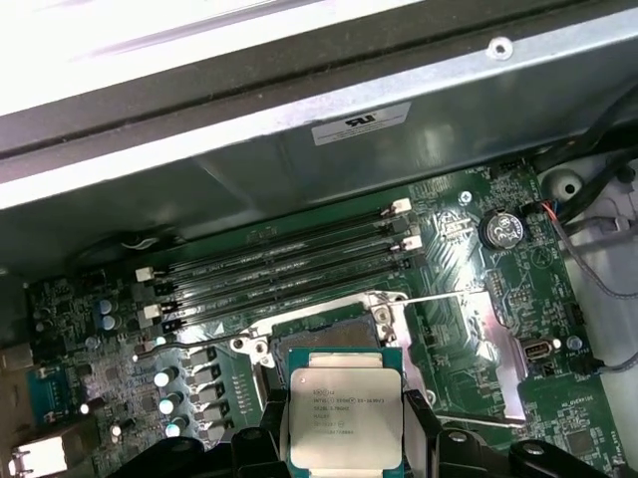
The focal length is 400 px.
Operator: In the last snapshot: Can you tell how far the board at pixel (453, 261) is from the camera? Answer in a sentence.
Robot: The camera is 22 cm from the board at pixel (453, 261).
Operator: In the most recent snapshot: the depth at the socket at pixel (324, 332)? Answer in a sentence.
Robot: The socket at pixel (324, 332) sits about 22 cm away.
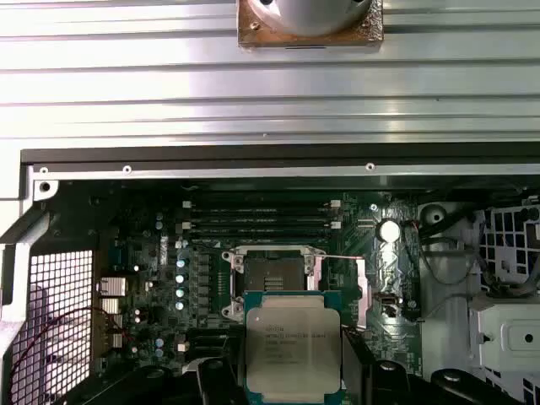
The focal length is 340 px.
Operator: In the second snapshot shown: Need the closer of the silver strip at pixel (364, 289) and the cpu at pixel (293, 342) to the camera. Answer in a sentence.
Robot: It looks like the cpu is nearer.
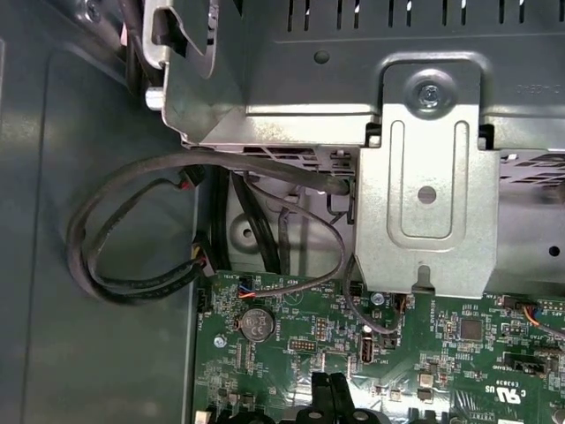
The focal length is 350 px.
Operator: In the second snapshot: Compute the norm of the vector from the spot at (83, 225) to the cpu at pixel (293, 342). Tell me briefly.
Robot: Roughly 19 cm.
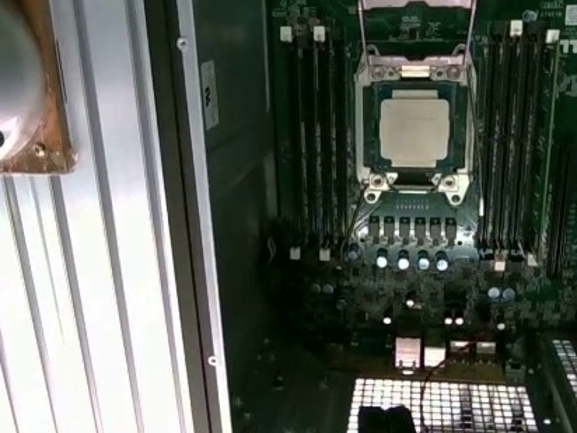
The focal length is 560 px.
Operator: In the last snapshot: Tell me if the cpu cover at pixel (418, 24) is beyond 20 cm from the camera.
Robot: yes
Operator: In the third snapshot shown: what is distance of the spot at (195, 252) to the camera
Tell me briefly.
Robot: 21 cm from the camera.
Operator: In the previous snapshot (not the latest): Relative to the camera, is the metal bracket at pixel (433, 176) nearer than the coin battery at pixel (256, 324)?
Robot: yes
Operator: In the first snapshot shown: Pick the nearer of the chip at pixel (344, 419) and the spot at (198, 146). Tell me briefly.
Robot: Looks like the spot at (198, 146).
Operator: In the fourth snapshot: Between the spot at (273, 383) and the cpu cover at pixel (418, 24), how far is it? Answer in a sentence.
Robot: I'd say 23 cm.
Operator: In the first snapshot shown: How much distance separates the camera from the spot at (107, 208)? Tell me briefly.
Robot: Close to 15 cm.
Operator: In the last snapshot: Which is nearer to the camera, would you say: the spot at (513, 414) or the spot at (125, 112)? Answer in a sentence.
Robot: The spot at (513, 414) is closer to the camera.
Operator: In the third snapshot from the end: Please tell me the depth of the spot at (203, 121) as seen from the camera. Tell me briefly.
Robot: Close to 37 cm.
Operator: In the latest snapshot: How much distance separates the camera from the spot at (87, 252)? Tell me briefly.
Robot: About 46 cm from the camera.
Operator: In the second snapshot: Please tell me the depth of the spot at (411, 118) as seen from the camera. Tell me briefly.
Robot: Depth: 36 cm.
